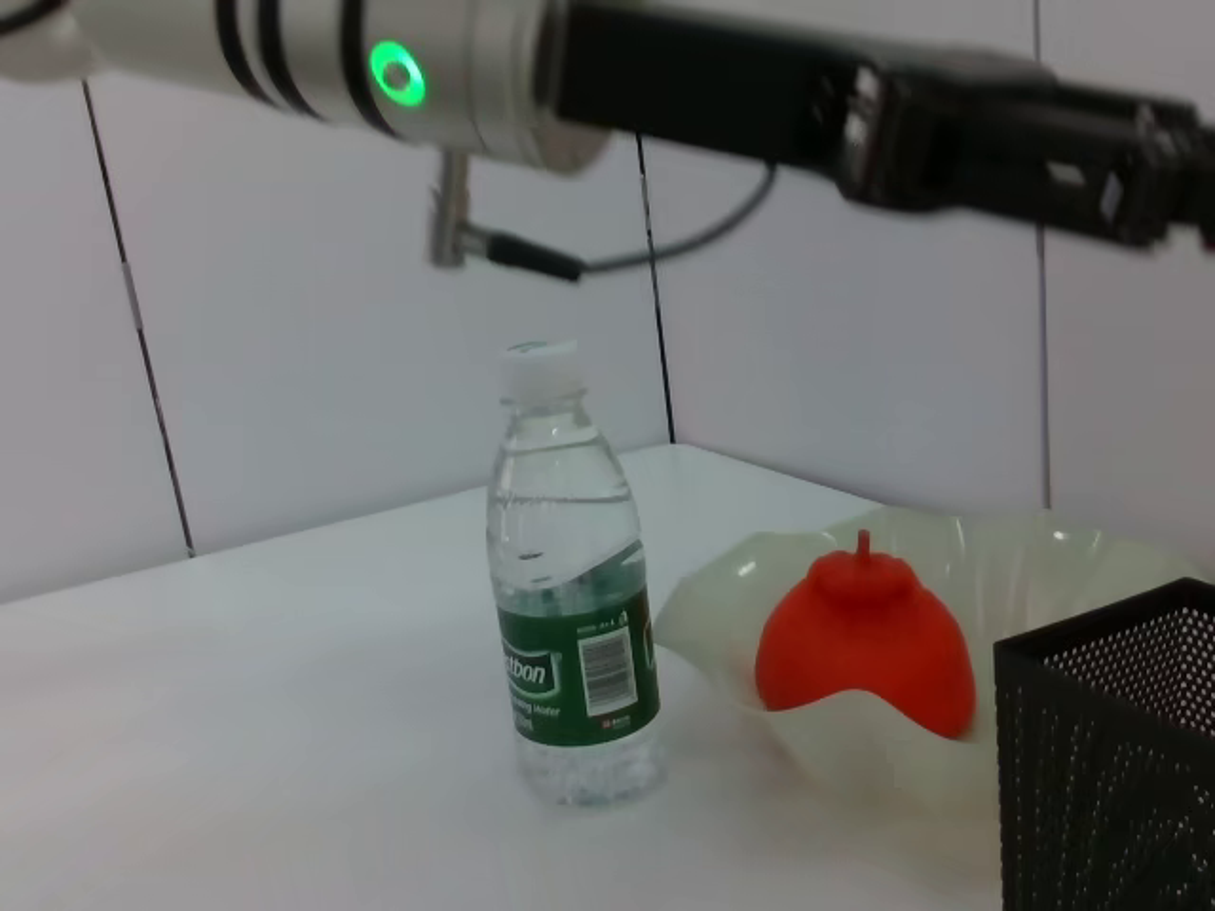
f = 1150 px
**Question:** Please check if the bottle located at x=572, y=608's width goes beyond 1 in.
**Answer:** Yes.

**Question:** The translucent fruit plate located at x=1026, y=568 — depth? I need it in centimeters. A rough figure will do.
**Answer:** 53 cm.

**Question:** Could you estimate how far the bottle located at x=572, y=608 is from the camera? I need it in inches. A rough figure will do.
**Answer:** 17 in.

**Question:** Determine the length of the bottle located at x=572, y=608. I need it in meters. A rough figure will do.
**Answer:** 0.18 m.

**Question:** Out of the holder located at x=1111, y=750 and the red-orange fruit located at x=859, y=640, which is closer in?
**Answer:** The holder.

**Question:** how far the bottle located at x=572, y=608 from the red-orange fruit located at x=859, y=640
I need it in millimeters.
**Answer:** 116 mm.

